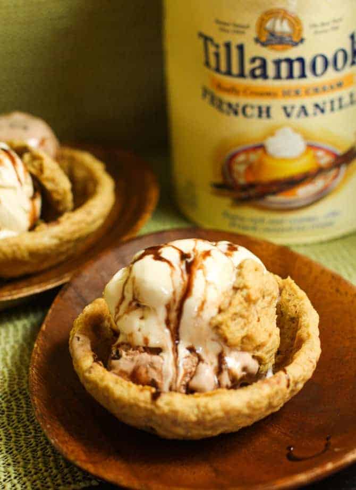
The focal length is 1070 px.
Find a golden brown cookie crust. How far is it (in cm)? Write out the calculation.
Location: (207, 403)
Opposite edges: (86, 386), (315, 365)
Size in the image = √((315 - 86)² + (386 - 365)²) = 230 px
Physical size ≈ 9.5 cm
Distance from the camera = focal length × physical size / size in the image = 1070 × 9.5 / 230 = 44.2 cm
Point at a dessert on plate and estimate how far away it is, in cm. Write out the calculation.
Location: (195, 341)
Opposite edges: (71, 351), (318, 330)
Size in the image = √((318 - 71)² + (351 - 330)²) = 248 px
Physical size ≈ 10.5 cm
Distance from the camera = focal length × physical size / size in the image = 1070 × 10.5 / 248 = 45.3 cm
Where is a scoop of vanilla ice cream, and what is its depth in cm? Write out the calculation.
Location: (177, 317)
Opposite edges: (172, 388), (182, 241)
Size in the image = √((182 - 172)² + (388 - 241)²) = 147 px
Physical size ≈ 6.3 cm
Distance from the camera = focal length × physical size / size in the image = 1070 × 6.3 / 147 = 45.9 cm
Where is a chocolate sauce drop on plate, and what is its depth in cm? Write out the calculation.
Location: (305, 458)
Opposite edges: (286, 457), (330, 445)
Size in the image = √((330 - 286)² + (457 - 445)²) = 46 px
Physical size ≈ 1.9 cm
Distance from the camera = focal length × physical size / size in the image = 1070 × 1.9 / 46 = 44.2 cm
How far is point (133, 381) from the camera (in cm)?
45.3
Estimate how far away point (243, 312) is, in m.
0.455
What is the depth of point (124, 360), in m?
0.456
